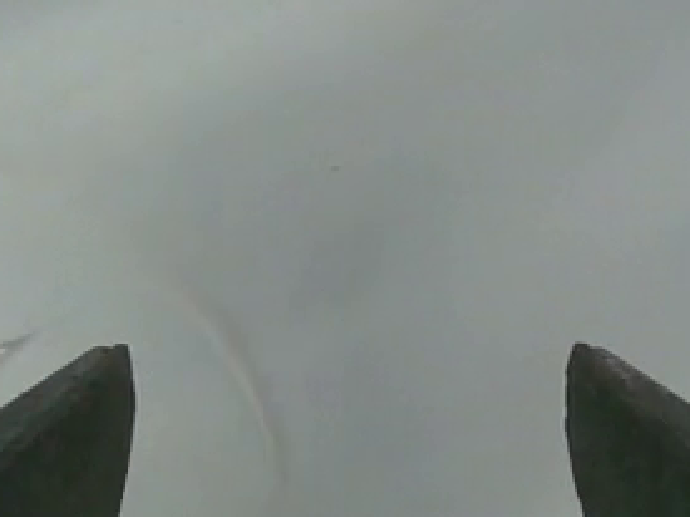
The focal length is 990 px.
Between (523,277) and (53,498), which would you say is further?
(523,277)

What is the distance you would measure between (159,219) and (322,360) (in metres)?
0.08

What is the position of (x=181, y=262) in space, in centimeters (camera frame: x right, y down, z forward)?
(-6.2, 0.1, 37.3)

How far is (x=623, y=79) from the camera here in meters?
0.43

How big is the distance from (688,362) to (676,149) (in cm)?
9.3

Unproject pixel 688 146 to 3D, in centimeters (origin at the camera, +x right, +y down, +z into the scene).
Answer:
(14.9, -4.8, 42.2)

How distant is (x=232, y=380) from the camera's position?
0.36 meters

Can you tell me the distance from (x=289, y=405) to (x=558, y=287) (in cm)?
11.8

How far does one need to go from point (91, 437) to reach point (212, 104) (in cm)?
27.8

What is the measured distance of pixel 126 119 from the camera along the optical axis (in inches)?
15.19

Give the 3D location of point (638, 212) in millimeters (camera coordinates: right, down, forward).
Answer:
(123, -19, 410)

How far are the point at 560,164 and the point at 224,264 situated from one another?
14.6 cm

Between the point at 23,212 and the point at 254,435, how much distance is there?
0.12 meters

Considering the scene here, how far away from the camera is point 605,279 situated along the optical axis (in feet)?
1.31

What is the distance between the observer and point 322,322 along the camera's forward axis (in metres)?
0.38

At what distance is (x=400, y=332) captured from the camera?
14.91 inches

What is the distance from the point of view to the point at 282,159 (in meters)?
0.39

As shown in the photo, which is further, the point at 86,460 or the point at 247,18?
the point at 247,18

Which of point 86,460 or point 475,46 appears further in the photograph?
point 475,46

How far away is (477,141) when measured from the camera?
407mm

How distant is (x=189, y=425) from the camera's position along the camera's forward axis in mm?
357
